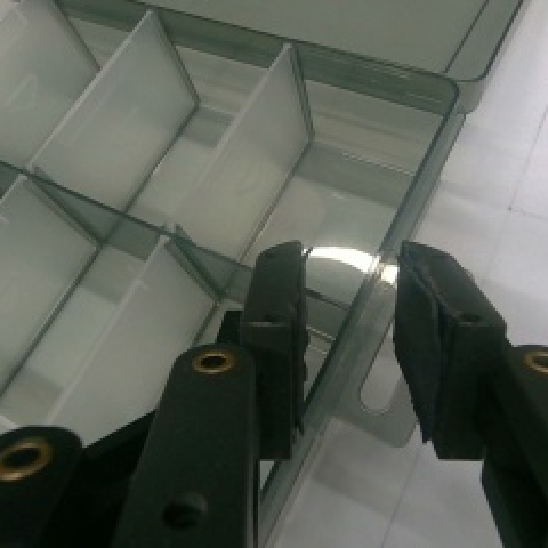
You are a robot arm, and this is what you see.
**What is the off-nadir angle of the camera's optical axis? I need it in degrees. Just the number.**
27

